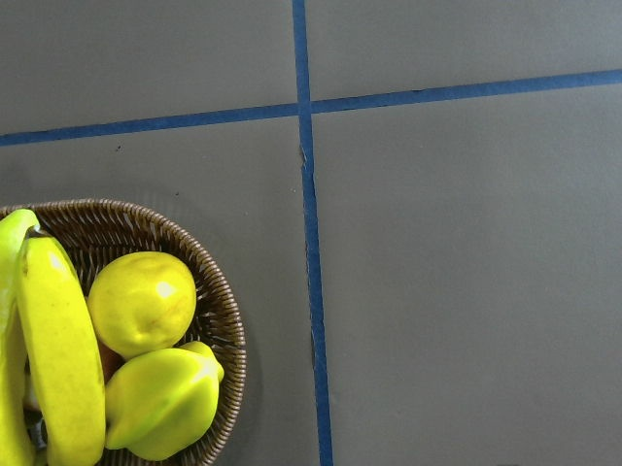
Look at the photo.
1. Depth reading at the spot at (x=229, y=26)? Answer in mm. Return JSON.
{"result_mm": 368}
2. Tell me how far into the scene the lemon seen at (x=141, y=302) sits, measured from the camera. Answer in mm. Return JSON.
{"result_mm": 287}
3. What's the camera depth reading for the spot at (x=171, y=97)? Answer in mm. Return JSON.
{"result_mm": 373}
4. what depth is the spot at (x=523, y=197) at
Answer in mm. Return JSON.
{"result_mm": 337}
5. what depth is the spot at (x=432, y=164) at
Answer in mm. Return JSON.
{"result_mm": 346}
